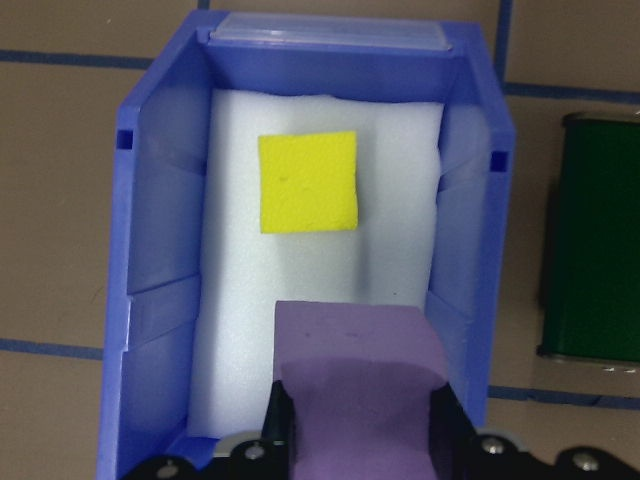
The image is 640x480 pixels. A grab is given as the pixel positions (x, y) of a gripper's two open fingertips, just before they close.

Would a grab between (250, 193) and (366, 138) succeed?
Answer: Yes

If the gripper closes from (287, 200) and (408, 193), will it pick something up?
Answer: No

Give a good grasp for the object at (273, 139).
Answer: [[250, 188], [371, 186]]

